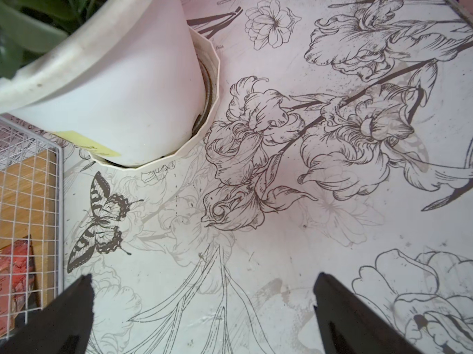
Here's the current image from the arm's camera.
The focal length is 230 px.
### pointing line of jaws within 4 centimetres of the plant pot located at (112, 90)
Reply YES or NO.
NO

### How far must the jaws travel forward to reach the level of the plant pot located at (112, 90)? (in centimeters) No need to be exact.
About 7 centimetres

